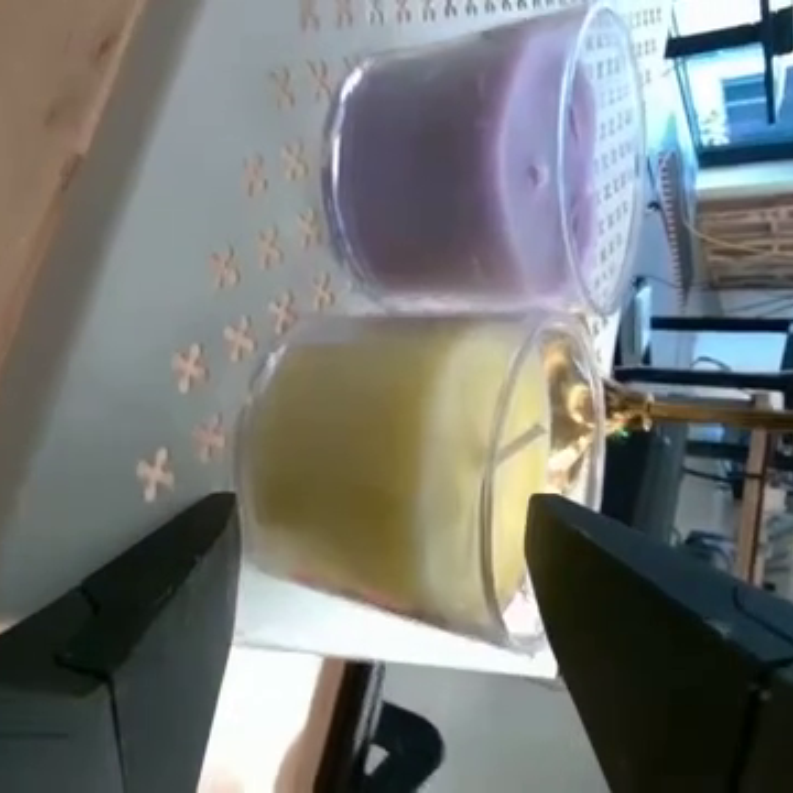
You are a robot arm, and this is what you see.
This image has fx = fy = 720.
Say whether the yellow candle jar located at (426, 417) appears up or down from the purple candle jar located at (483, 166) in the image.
down

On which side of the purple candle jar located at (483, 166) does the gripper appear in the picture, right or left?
left

